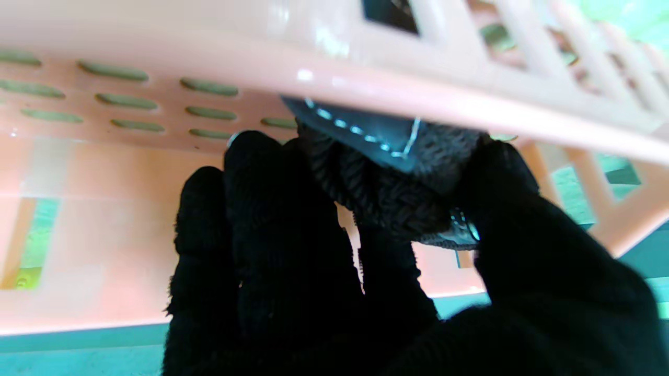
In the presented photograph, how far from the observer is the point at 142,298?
0.115 meters

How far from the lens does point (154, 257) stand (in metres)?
0.121

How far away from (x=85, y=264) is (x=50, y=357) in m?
0.388

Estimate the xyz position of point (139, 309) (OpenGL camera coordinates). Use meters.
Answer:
(-0.078, -0.049, -0.114)

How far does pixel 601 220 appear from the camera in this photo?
0.428 feet

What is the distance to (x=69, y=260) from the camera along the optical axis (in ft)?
0.356

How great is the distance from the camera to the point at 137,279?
4.57 inches

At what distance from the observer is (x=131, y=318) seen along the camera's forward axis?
0.112 metres

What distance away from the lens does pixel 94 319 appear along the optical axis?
0.107m

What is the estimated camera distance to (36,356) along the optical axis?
0.345 meters

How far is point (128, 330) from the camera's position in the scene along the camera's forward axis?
360mm

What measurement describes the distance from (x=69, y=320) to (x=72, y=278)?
0.050 feet

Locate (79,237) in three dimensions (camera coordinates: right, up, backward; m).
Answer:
(-0.101, -0.020, -0.111)

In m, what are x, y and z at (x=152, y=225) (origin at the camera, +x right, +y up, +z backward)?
(-0.079, -0.016, -0.123)
